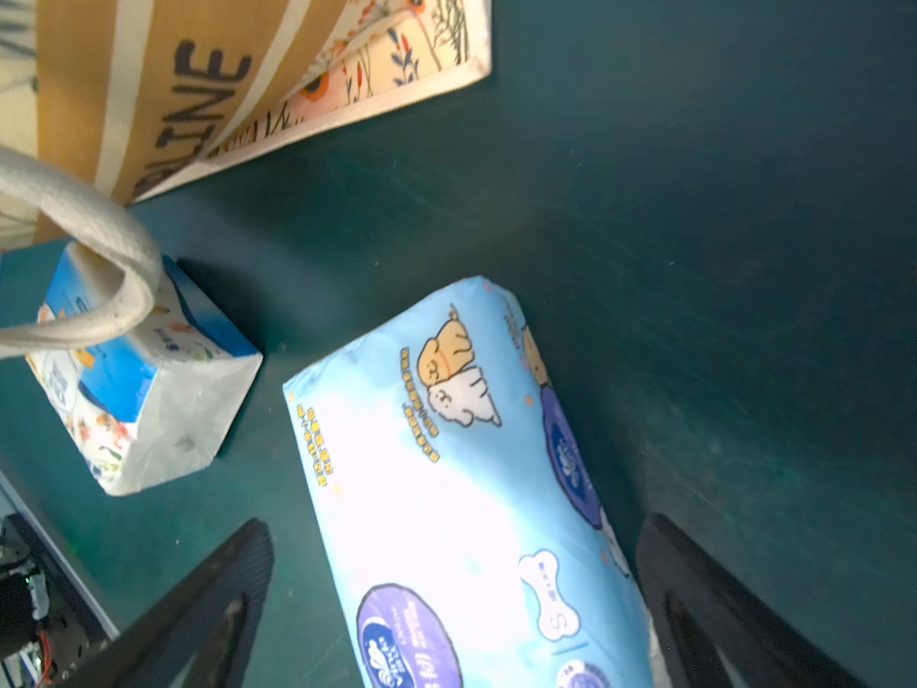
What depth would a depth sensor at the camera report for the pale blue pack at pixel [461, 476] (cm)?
12.5 cm
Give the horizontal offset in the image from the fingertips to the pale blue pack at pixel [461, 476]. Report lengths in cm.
right 0.5 cm
